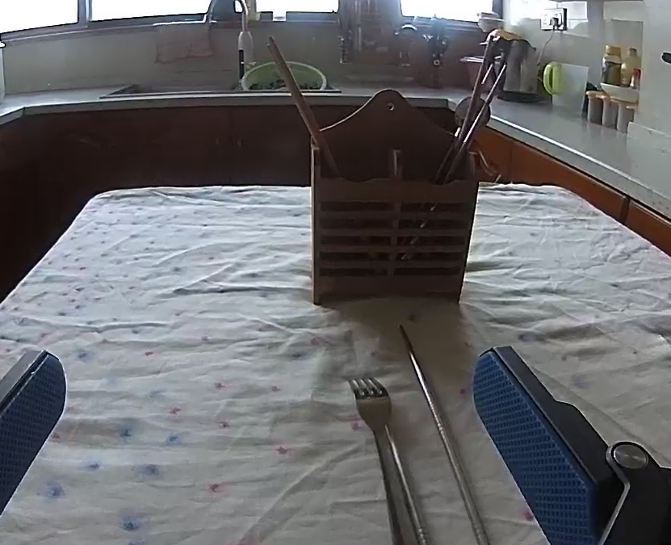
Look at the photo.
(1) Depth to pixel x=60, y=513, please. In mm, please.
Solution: Its depth is about 219 mm.
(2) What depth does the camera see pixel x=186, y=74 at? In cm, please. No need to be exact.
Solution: Somewhere near 187 cm.
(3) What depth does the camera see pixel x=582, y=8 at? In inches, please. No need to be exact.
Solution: 58 in from the camera.
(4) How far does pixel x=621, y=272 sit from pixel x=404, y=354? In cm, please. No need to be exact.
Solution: Looks like 32 cm.
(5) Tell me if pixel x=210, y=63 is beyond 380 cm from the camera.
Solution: Nope
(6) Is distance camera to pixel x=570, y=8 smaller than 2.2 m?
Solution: Yep
